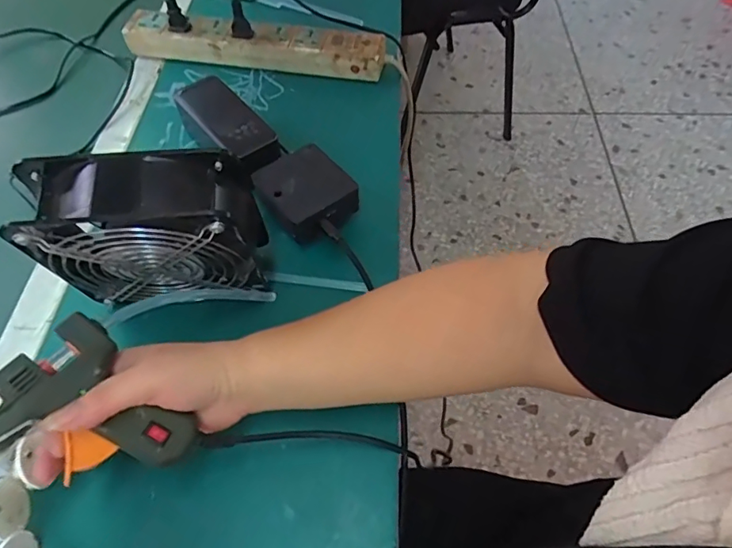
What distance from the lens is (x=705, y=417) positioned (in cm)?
20.7

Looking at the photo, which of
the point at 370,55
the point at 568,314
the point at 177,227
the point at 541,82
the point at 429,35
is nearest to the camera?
the point at 568,314

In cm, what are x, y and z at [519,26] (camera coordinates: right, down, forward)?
(50.5, -81.6, 168.4)

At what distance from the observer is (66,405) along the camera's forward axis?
0.970 ft

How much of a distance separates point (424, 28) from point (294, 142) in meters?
0.761

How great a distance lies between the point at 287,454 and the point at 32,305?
0.269 metres

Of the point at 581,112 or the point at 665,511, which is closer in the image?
the point at 665,511

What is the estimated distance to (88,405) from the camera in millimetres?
296

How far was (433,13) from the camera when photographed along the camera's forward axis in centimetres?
114.1

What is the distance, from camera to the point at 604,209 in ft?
4.612

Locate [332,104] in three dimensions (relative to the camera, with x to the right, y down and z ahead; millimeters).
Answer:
(-40, -203, 609)

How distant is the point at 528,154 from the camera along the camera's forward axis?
1538 mm

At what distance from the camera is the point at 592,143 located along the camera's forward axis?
1.540 meters

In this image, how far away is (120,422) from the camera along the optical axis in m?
0.314

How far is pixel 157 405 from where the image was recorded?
0.323m

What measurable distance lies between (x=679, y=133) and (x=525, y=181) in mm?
499

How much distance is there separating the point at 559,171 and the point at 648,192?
244mm

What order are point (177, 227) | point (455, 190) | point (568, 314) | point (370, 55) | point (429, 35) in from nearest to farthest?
1. point (568, 314)
2. point (177, 227)
3. point (370, 55)
4. point (429, 35)
5. point (455, 190)

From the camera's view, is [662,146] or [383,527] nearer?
[383,527]

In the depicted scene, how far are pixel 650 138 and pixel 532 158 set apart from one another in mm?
355

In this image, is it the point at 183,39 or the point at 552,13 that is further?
the point at 552,13

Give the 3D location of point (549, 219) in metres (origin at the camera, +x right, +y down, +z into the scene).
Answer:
(0.505, -0.149, 1.408)

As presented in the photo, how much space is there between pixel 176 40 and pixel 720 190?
1.435 m
